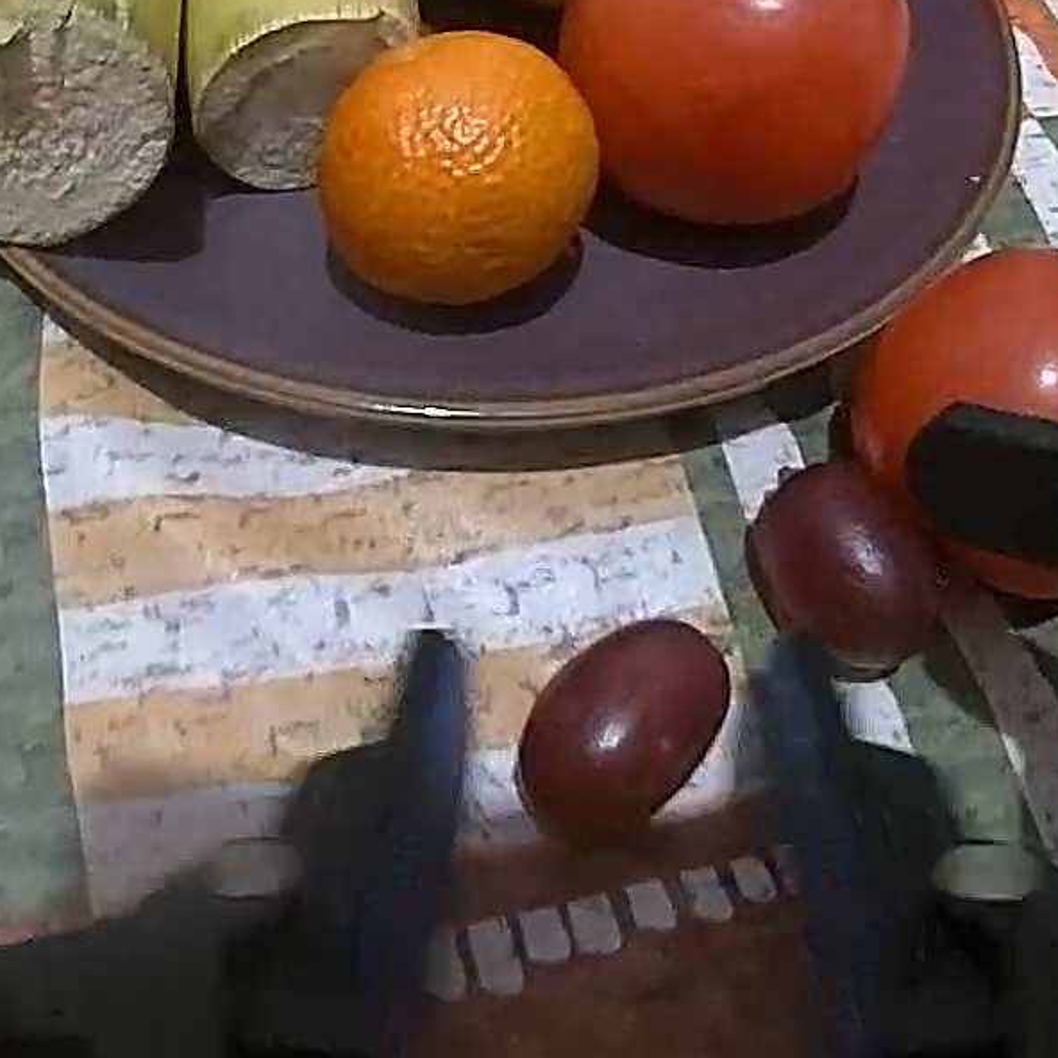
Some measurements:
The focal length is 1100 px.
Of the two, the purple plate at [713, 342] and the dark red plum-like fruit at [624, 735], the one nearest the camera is the dark red plum-like fruit.
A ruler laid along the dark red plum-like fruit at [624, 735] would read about 1.1 inches.
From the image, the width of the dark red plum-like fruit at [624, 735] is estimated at 0.7 inches.
